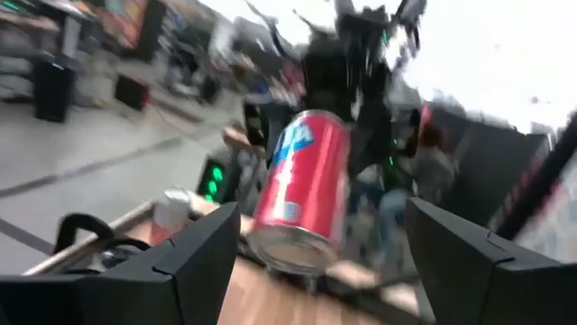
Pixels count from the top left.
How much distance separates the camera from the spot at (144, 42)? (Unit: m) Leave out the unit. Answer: 4.95
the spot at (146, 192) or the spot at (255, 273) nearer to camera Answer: spot at (255, 273)
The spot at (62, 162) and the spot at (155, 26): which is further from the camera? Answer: spot at (155, 26)
